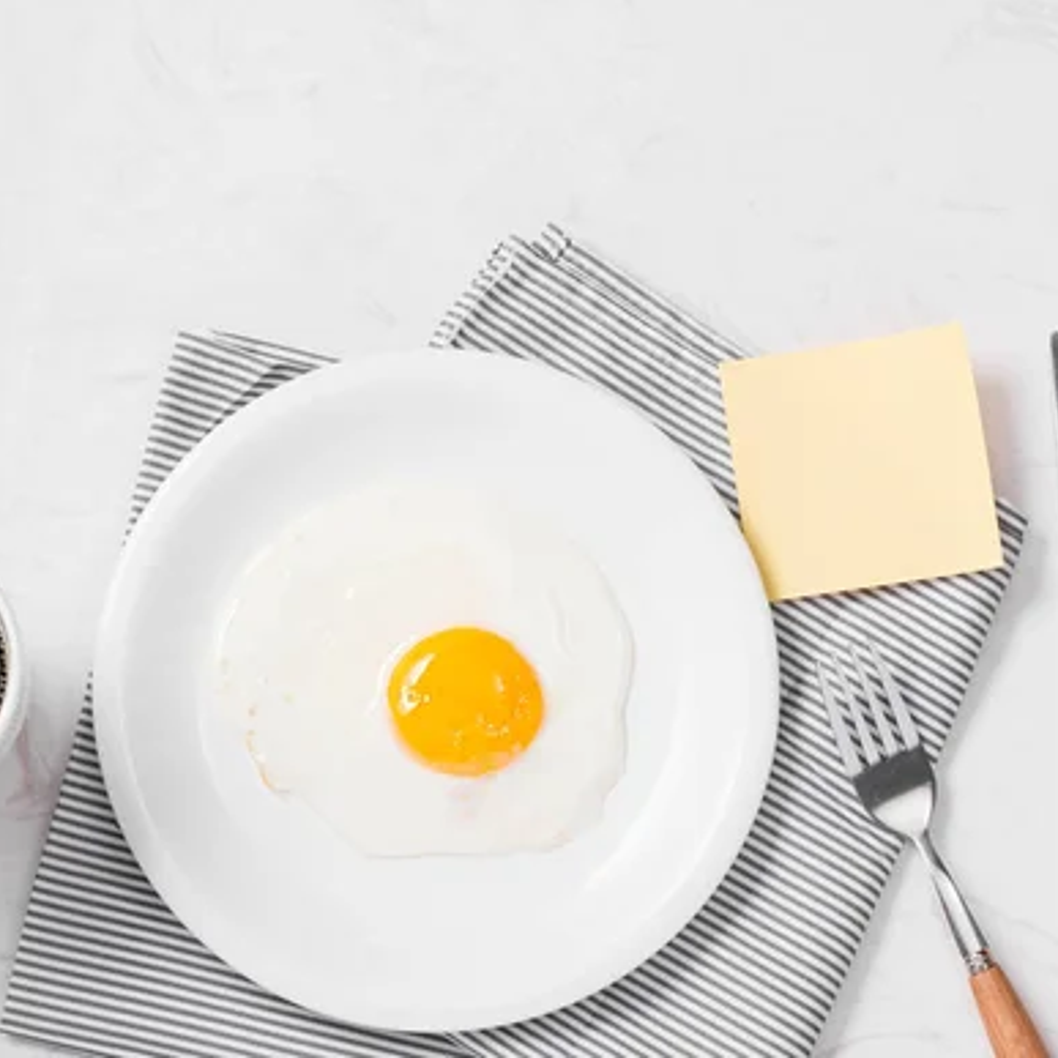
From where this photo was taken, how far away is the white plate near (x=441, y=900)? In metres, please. 0.792 m
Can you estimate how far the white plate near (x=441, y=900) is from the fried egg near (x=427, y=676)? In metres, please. 0.070 m
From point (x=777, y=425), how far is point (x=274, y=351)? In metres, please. 0.162 m
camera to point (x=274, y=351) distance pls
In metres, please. 0.815 m
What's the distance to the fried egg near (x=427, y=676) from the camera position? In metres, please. 0.786 m
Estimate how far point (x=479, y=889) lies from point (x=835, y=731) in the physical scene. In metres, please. 0.122 m
